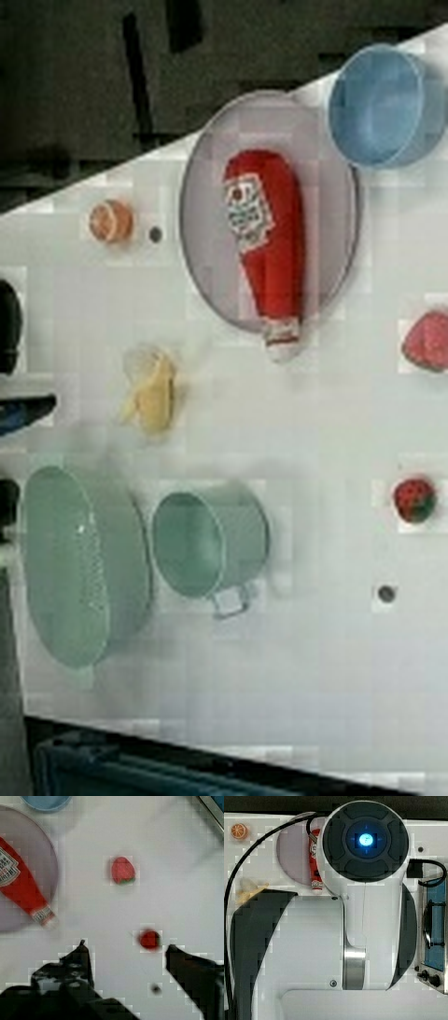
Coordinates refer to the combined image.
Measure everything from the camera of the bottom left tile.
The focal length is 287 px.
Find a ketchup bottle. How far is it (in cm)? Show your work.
Pixel: (9, 880)
Endpoints: (2, 892), (27, 867)
Span in pixels = sqrt((27 - 2)**2 + (892 - 867)**2) = 35 px
Real span ~ 6.6 cm
Depth = focal length * real span / span in pixels = 287 * 6.6 / 35 = 54.1 cm
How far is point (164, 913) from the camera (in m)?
0.56
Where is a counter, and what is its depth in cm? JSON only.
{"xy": [95, 903], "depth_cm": 55.2}
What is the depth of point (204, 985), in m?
0.14
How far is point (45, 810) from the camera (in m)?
0.54
